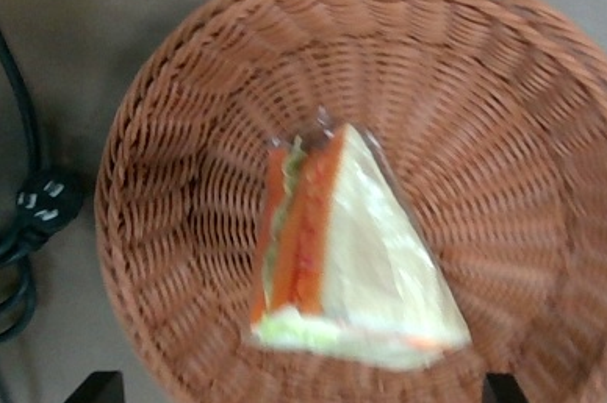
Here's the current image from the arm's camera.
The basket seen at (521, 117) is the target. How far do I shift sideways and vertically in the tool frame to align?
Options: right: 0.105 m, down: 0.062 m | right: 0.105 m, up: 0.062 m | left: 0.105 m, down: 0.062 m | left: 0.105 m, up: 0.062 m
right: 0.105 m, up: 0.062 m
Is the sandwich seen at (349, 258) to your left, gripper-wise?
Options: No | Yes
No
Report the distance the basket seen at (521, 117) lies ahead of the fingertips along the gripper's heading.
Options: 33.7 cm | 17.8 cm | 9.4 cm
17.8 cm
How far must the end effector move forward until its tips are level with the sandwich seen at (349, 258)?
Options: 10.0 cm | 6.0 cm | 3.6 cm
10.0 cm
